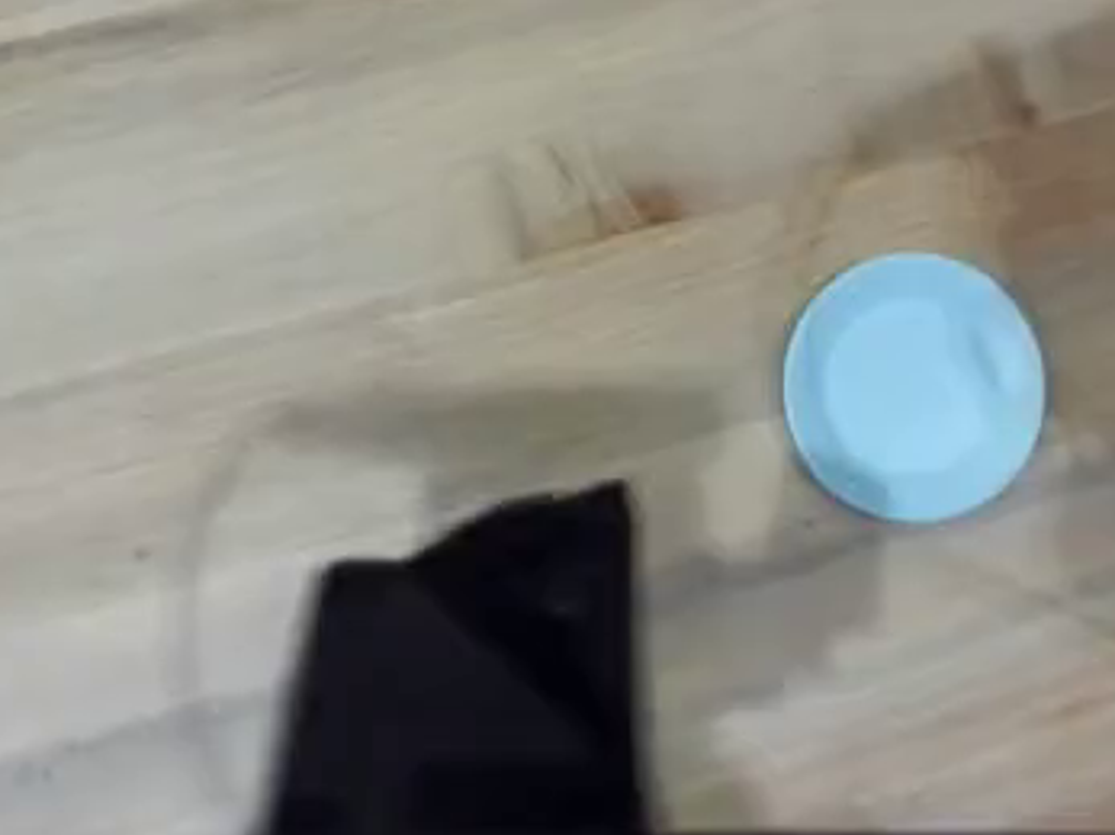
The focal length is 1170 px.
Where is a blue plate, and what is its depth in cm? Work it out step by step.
Position in the image: (917, 393)
Opposite edges: (915, 252), (915, 521)
Size in pixels = 521 - 252 = 269 px
Physical size ≈ 11.5 cm
Distance from the camera = focal length × physical size / size in pixels = 1170 × 11.5 / 269 = 50.0 cm
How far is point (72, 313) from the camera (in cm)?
46.8
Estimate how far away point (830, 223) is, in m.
0.504
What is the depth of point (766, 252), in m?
0.501
